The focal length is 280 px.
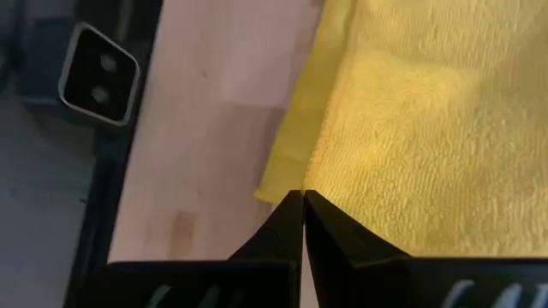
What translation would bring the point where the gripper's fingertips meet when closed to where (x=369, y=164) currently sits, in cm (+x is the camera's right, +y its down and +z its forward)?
(3.7, -1.3, 3.4)

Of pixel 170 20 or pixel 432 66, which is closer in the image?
pixel 432 66

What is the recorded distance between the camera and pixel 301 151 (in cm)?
15.3

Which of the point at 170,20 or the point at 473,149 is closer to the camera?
the point at 473,149

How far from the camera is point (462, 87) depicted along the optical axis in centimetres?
14.1

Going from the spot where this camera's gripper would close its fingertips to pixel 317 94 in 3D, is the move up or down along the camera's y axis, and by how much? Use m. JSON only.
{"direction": "up", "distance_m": 0.052}

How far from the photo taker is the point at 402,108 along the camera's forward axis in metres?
0.15

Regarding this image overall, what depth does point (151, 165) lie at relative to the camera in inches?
6.68

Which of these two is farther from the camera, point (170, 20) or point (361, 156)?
point (170, 20)

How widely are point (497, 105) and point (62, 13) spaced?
0.909 feet

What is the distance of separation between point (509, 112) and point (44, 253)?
271 millimetres

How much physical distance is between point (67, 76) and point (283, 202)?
12.3 centimetres

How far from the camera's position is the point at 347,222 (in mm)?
77

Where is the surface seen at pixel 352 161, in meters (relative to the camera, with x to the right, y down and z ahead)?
(0.039, 0.003, 0.145)

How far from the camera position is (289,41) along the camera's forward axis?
6.74 inches

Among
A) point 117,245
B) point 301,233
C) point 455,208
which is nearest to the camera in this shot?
point 301,233

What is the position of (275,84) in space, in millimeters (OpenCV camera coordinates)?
(-2, -43, 168)

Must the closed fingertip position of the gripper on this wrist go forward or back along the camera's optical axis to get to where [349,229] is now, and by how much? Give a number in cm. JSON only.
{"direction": "back", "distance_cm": 3.8}

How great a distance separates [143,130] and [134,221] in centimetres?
5.6

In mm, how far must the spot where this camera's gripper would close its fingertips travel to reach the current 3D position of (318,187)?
38

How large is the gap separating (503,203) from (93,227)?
0.22 m

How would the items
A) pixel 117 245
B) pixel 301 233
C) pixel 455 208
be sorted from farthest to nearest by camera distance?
pixel 117 245, pixel 455 208, pixel 301 233

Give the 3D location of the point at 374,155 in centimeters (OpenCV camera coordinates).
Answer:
(5.0, 0.0, 14.4)

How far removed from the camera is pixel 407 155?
141 millimetres

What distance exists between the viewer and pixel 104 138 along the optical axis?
0.570ft

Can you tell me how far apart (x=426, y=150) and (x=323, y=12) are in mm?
98

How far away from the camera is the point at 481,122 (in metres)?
0.14
